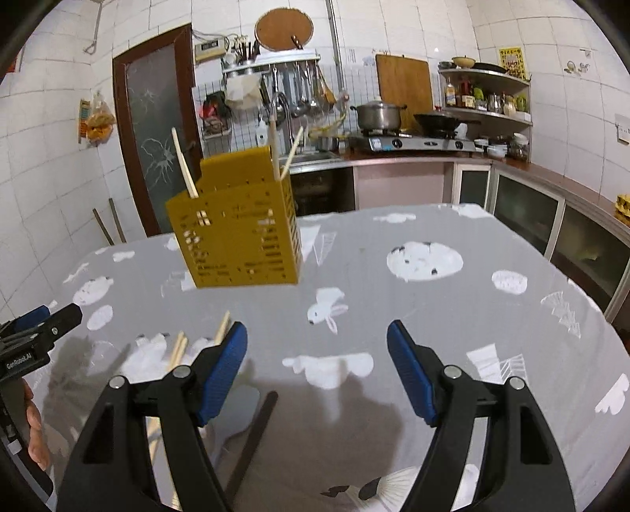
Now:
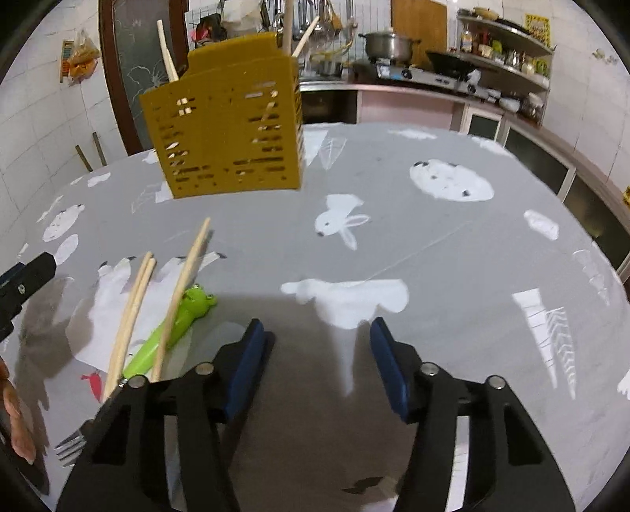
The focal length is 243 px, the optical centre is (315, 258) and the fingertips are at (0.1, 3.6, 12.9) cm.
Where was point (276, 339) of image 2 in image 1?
[278, 396]
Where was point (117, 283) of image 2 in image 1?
[156, 353]
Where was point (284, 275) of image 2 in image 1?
[284, 353]
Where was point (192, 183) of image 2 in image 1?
[212, 278]
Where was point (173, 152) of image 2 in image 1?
[196, 252]
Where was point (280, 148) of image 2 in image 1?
[279, 254]
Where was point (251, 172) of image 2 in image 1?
[258, 271]
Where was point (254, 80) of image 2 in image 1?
[255, 200]
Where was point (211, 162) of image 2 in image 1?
[227, 262]
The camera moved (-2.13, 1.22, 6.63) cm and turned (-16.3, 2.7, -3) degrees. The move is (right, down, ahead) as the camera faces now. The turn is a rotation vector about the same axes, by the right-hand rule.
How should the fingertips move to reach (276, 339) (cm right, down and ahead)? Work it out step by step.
Same point in image 1: (278, 396)
Lens distortion: too large to triangulate
Depth by eye: about 12.9 cm
Right of the camera: about -2.2 cm
Down from the camera: about 4.5 cm
From the fingertips = (right, down, depth) - fingertips = (-2.2, 4.5, 12.9) - (0.1, 3.6, 12.9) = (-2.3, 0.9, 0.0) cm
Between the fingers? maybe
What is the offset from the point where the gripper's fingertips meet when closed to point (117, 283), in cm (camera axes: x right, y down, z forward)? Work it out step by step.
Same point in image 1: (156, 353)
Lens distortion: too large to triangulate
Depth by eye: about 15.7 cm
Right of the camera: about -17.1 cm
Down from the camera: about 2.2 cm
From the fingertips = (right, down, depth) - fingertips = (-17.1, 2.2, 15.7) - (0.1, 3.6, 12.9) = (-17.2, -1.4, 2.8) cm
Between the fingers? no
